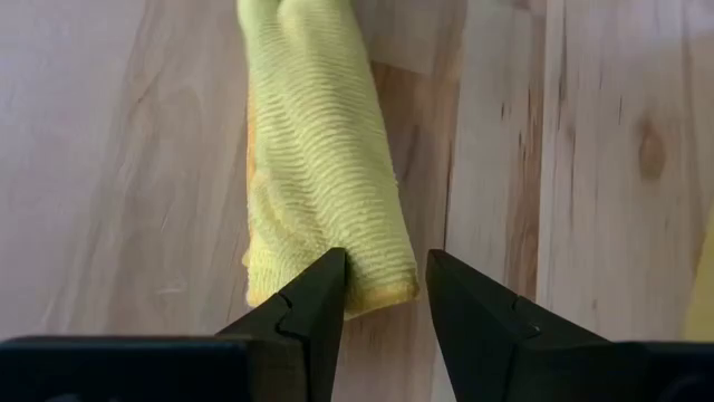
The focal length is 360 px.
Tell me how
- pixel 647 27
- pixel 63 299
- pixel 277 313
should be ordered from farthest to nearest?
pixel 647 27 > pixel 63 299 > pixel 277 313

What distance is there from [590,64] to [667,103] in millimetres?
51

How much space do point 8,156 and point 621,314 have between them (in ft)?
0.775

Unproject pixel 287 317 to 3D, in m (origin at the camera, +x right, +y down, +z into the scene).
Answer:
(-0.013, 0.020, 0.064)

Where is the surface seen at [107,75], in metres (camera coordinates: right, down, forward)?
(-0.086, -0.044, 0.121)

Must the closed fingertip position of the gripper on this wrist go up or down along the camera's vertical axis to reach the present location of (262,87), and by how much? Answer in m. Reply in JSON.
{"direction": "up", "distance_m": 0.057}

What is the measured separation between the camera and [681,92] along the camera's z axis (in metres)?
0.192

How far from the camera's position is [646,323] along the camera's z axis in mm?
159

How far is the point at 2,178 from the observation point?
0.109 meters

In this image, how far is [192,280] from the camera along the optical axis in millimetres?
117

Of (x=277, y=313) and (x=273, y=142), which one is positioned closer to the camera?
(x=277, y=313)

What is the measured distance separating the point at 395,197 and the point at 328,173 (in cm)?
2.2

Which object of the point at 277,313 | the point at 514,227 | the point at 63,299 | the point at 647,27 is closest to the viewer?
the point at 277,313

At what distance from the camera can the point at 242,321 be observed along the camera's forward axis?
62 millimetres

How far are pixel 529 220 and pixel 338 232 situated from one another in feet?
0.299

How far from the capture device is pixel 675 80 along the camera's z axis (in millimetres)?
193

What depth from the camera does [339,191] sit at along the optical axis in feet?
0.356

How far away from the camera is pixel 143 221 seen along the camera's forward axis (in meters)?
0.116

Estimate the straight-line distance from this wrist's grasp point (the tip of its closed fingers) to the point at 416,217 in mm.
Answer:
36

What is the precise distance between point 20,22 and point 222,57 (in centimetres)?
6.2

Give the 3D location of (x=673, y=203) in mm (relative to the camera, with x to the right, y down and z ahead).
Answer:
(155, 0, 176)

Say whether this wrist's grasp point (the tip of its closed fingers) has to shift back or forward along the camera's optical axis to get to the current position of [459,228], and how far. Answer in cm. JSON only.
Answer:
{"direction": "forward", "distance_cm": 3.5}

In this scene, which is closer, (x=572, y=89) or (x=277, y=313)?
(x=277, y=313)

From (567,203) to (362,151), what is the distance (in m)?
0.104

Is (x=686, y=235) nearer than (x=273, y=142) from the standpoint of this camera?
No

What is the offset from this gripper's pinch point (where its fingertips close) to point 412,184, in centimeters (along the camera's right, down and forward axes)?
(1.0, -2.7, 3.3)

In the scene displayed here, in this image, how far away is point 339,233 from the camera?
107mm
